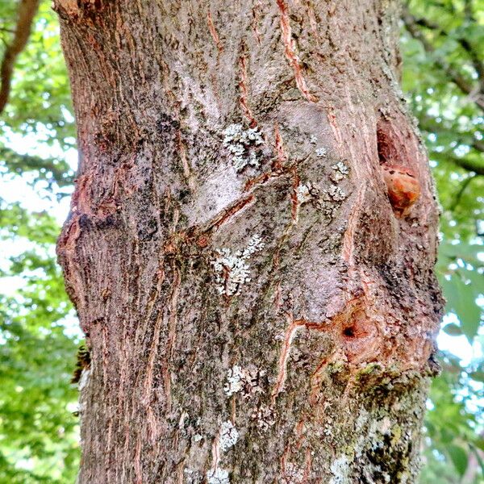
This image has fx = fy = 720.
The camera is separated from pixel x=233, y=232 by 50.7 centimetres.
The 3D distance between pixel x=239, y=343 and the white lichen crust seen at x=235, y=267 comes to 5.2 centimetres.
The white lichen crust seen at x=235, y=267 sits 50.1 centimetres from the camera.
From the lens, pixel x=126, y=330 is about 52.2 centimetres away.
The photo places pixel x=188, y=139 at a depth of 52.9 centimetres.
